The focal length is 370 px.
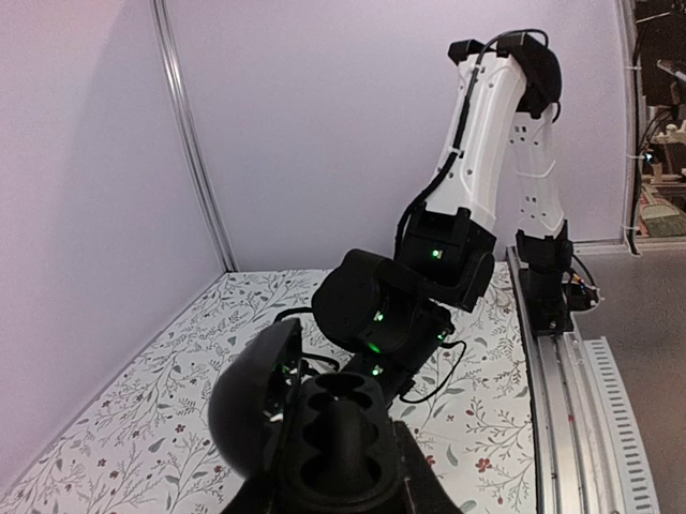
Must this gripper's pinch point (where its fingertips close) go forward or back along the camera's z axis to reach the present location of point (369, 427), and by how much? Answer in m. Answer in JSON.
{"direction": "back", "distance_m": 0.017}

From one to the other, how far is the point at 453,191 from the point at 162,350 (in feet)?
2.07

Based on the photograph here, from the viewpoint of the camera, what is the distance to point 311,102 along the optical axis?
2.487 feet

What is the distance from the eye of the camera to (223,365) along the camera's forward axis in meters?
0.59

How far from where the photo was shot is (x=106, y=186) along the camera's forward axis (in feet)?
2.10

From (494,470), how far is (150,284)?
746mm

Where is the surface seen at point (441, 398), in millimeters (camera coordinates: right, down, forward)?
(131, 190, 436)

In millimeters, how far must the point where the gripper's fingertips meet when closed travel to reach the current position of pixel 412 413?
377

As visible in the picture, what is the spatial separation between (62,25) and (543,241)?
96.0cm

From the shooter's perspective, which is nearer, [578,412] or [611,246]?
[578,412]

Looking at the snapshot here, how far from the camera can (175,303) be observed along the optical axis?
813mm

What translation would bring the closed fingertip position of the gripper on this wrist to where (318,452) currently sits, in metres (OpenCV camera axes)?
(-0.005, -0.009, -0.024)

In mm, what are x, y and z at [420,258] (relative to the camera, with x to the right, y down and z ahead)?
(72, 6, 320)

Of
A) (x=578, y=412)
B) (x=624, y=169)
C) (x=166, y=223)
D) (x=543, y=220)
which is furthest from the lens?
(x=166, y=223)

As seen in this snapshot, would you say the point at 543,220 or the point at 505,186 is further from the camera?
the point at 505,186

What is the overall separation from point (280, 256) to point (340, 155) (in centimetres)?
32.1

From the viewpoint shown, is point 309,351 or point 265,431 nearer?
point 265,431

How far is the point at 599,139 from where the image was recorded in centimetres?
59.5

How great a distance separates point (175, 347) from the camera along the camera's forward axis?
665 millimetres

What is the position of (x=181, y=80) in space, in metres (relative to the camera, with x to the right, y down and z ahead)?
(-0.410, -0.445, 0.818)

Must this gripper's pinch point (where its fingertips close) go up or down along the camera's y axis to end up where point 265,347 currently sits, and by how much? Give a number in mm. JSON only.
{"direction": "up", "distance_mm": 27}

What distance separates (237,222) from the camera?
37.65 inches

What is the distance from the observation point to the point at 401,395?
313 mm

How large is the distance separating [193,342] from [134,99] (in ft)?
1.84

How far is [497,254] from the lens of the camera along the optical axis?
0.78m

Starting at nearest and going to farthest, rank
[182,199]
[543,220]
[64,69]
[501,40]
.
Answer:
1. [501,40]
2. [543,220]
3. [64,69]
4. [182,199]
